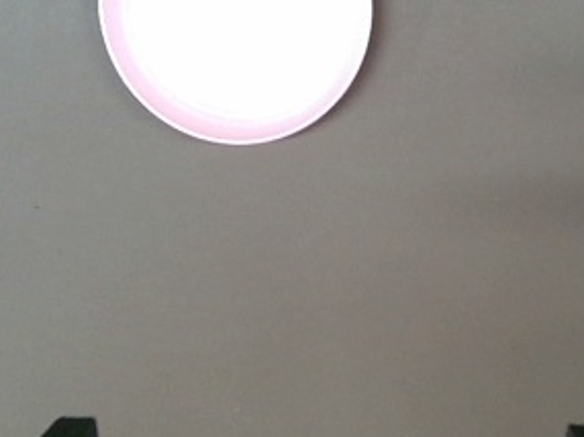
- Tell me if the spot at pixel (429, 31) is nearer to the camera than 20 centimeters.
= no
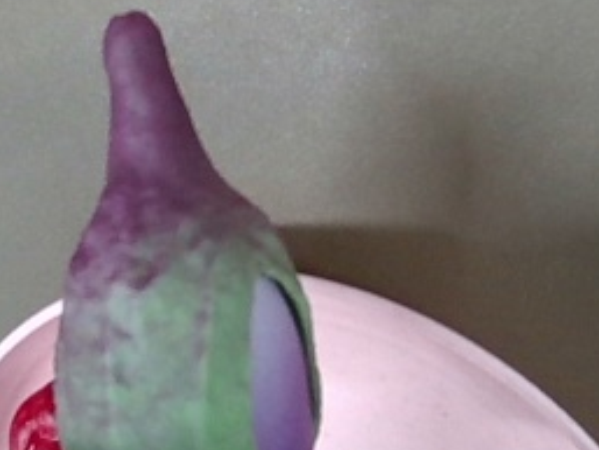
- Tell me if the spot at pixel (203, 52) is nearer to the camera than 14 centimeters.
= no
